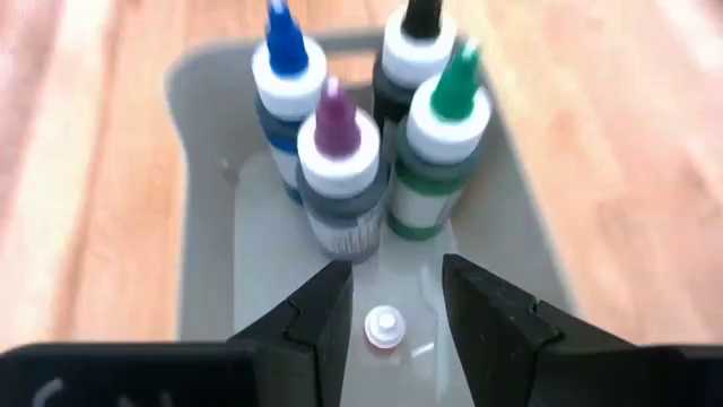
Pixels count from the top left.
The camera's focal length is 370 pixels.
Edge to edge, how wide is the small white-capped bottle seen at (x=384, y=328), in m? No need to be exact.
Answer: Roughly 0.02 m.
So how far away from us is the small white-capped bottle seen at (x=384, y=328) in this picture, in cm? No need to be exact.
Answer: Roughly 18 cm.
